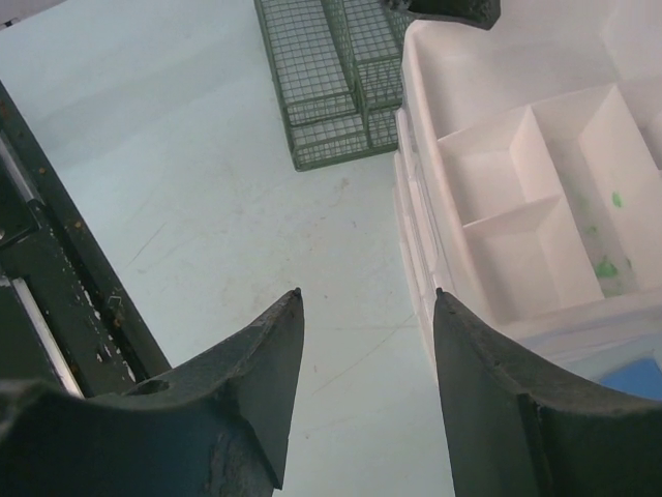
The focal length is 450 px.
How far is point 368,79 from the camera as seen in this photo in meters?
0.589

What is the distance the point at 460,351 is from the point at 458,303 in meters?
0.026

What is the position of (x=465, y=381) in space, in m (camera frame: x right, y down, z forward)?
(0.030, 0.029, 0.096)

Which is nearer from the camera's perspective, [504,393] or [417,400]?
[504,393]

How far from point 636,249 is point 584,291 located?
0.203ft

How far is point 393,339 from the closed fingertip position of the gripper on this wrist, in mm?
323

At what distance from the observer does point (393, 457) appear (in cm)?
41.6

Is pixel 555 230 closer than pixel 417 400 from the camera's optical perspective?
Yes

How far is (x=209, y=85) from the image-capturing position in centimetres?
60.6

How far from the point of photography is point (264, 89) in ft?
1.958

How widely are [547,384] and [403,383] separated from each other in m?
0.387

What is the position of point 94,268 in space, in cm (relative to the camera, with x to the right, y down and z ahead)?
(-26.3, 2.3, 52.3)

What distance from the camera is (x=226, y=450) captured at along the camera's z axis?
70mm

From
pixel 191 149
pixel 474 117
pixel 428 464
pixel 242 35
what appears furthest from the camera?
pixel 242 35

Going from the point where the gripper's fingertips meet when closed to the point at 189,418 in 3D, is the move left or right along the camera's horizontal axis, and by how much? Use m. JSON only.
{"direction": "left", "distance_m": 0.030}

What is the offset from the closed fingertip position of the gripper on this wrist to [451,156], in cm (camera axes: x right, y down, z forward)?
(6.7, -7.7, 13.9)

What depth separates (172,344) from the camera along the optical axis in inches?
18.81

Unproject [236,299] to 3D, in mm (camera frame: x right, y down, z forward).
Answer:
(-100, 55, 490)

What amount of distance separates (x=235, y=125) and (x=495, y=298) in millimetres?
434

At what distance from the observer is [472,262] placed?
0.806 feet

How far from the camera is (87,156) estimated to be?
0.580 meters

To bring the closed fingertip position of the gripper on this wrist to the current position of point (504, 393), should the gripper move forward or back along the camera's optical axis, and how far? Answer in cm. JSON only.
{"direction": "back", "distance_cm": 8.0}

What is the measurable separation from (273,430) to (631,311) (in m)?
0.186

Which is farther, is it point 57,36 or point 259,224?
point 57,36

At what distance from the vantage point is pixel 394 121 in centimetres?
55.9

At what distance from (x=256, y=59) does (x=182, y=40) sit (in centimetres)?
11.2

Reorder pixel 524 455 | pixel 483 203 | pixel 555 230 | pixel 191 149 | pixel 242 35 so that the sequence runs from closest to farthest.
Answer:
1. pixel 524 455
2. pixel 555 230
3. pixel 483 203
4. pixel 191 149
5. pixel 242 35
